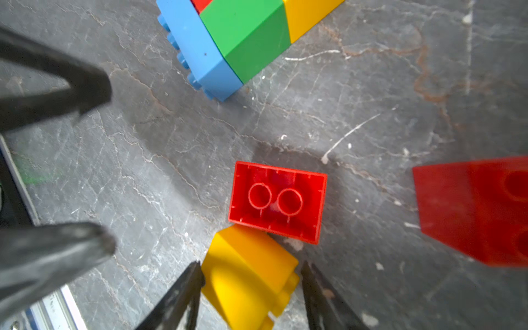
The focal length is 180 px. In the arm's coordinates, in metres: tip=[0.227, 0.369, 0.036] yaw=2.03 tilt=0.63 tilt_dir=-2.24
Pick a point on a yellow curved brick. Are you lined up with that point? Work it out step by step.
Yellow curved brick: pixel (245, 252)
Where the gripper would land, going straight down: (255, 270)
Offset right in the picture ~ -0.005 m
Offset up in the picture ~ 0.009 m
Picture right, in the arm's axes = (cos(yaw), sin(yaw)) = (cos(2.03), sin(2.03)) = (-0.443, 0.896)
Picture up, in the arm's axes = (-sin(yaw), cos(yaw)) = (-0.896, -0.443)
Move = offset right * picture right + offset up * picture up = -0.005 * (-0.443, 0.896) + 0.009 * (-0.896, -0.443) = (-0.006, -0.008) m
New position = tip + move = (0.227, 0.369) + (-0.006, -0.008) = (0.221, 0.361) m
Distance to move = sqrt((-0.006)**2 + (-0.008)**2) = 0.010 m
Lined up (within 0.02 m)? 0.010 < 0.02, so yes
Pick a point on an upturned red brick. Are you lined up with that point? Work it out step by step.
Upturned red brick: pixel (277, 199)
Where the gripper would land, going straight down: (255, 270)
Offset right in the picture ~ 0.011 m
Offset up in the picture ~ 0.034 m
Picture right, in the arm's axes = (cos(yaw), sin(yaw)) = (cos(2.03), sin(2.03)) = (-0.443, 0.896)
Picture up, in the arm's axes = (-sin(yaw), cos(yaw)) = (-0.896, -0.443)
Move = offset right * picture right + offset up * picture up = 0.011 * (-0.443, 0.896) + 0.034 * (-0.896, -0.443) = (-0.035, -0.005) m
New position = tip + move = (0.227, 0.369) + (-0.035, -0.005) = (0.192, 0.364) m
Distance to move = sqrt((-0.035)**2 + (-0.005)**2) = 0.035 m
Lined up (within 0.02 m)? 0.035 >= 0.02, so no
